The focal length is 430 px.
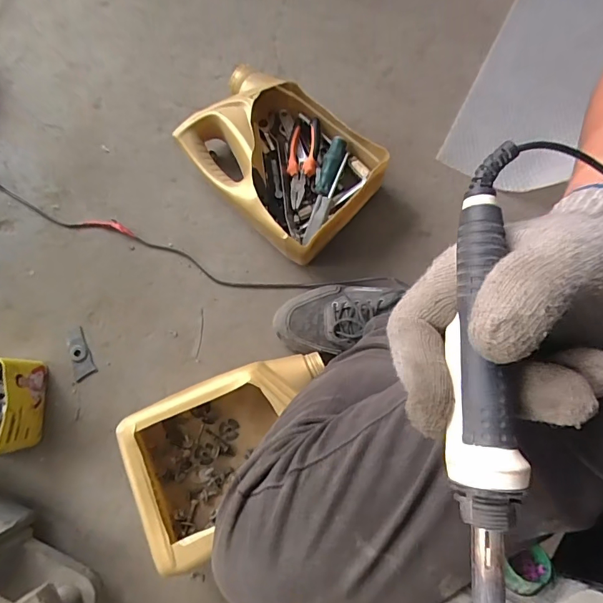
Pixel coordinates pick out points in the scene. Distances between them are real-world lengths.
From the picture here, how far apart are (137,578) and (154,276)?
444mm

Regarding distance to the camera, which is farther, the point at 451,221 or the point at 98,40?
the point at 98,40

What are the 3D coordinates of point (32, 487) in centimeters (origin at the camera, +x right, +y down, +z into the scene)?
(-39.8, 27.5, 64.2)

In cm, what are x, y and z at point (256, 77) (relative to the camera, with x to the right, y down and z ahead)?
(-7.1, -35.4, 68.6)

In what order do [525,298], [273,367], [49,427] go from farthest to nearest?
1. [49,427]
2. [273,367]
3. [525,298]

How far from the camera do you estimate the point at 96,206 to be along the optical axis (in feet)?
2.352

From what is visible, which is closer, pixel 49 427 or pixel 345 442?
pixel 345 442

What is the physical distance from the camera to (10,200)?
2.381ft

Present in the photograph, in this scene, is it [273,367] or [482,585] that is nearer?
[482,585]

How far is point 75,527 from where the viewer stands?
630 millimetres

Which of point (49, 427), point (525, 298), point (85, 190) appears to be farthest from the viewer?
point (85, 190)

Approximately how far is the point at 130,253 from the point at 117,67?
0.364 m

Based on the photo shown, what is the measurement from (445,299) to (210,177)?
548mm

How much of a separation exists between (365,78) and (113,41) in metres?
0.464

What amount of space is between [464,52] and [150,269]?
667 mm

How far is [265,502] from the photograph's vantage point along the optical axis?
0.259 m

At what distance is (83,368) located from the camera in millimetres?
669

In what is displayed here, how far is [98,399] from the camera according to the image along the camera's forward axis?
661 mm

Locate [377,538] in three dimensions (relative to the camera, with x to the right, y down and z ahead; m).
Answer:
(0.041, 0.128, 0.234)

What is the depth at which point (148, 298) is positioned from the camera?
2.277 feet

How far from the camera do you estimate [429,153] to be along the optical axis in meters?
0.790

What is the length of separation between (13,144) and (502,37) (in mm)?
919

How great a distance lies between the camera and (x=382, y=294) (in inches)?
23.88
